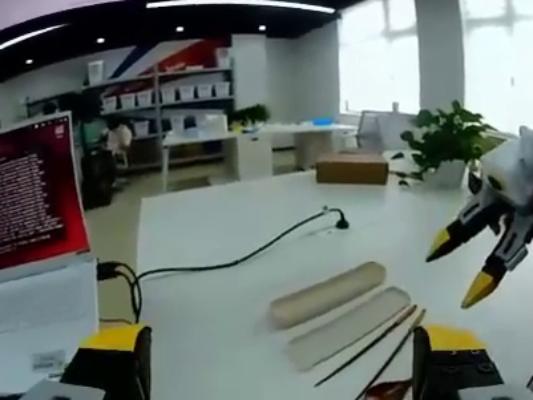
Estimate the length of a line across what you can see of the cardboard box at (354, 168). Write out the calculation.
Real size ≈ 29.9 cm
Opposite edges: (317, 168), (388, 168)
Size in pixels = 388 − 317 = 71 px
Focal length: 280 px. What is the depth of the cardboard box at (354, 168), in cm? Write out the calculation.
Depth = focal length × real size / size in pixels = 280 × 29.9 / 71 = 117.9 cm
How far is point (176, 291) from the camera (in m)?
0.503
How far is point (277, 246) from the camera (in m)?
0.674
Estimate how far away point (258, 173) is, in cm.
317.2
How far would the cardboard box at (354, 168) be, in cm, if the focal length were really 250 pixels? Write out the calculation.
Depth = focal length × real size / size in pixels = 250 × 29.9 / 71 = 105.3 cm
